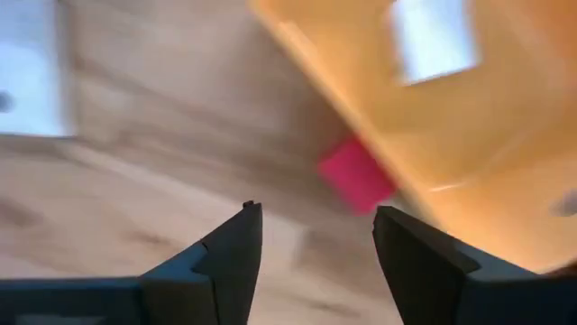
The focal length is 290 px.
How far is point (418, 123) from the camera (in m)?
0.186
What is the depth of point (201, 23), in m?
0.180
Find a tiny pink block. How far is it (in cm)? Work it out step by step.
Location: (357, 173)
Edges: (333, 150), (379, 202)
Size in the image = √((379 - 333)² + (202 - 150)²) = 69 px
True size ≈ 4.4 cm
Depth = focal length · true size / size in the image = 290 · 4.4 / 69 = 18.5 cm
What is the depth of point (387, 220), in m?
0.092
